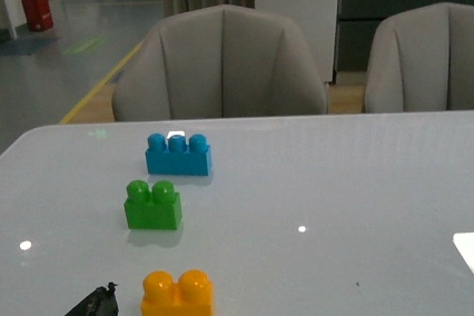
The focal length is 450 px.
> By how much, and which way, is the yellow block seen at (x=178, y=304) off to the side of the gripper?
It comes to 6.7 centimeters to the left.
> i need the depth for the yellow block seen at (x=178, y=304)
Roughly 39.4 centimeters.
